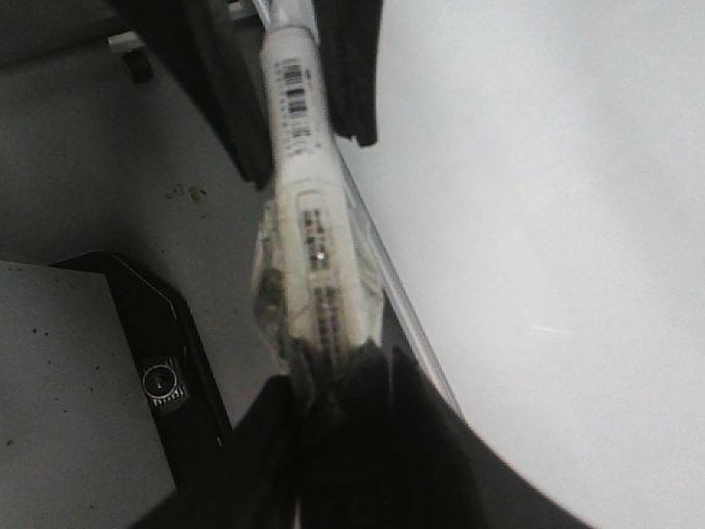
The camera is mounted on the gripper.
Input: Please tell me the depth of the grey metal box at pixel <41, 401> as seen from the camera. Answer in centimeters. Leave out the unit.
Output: 62.5
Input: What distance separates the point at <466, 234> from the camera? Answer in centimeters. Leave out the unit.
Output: 41.0
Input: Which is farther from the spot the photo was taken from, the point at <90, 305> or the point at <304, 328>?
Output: point at <90, 305>
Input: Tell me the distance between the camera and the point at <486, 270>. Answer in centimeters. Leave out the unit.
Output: 40.4
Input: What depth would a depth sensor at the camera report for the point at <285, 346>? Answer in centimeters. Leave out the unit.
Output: 12.0
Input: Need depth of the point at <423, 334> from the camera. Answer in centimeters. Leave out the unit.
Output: 45.1
